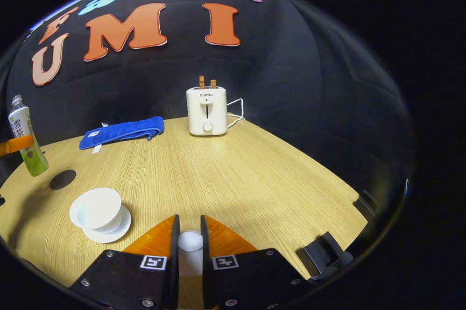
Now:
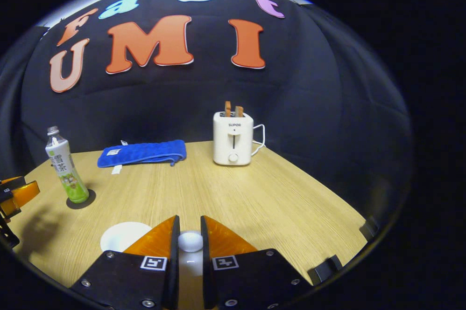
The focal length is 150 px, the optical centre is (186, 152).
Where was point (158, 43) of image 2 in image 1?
[132, 29]
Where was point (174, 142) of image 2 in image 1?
[152, 119]
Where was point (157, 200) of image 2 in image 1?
[131, 171]
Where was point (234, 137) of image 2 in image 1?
[207, 106]
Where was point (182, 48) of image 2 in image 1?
[156, 31]
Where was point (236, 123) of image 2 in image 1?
[208, 93]
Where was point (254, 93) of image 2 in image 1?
[230, 69]
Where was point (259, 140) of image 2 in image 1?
[238, 113]
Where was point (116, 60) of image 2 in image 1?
[93, 49]
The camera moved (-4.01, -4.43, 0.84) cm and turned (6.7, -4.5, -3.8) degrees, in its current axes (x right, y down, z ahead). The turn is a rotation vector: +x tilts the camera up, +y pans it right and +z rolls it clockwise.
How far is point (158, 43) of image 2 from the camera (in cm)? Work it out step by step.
In image 1: (132, 29)
Lens distortion: too large to triangulate
Estimated depth ≈ 46.9 cm
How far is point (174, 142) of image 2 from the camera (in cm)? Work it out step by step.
In image 1: (152, 119)
Lens distortion: too large to triangulate
Estimated depth ≈ 67.3 cm
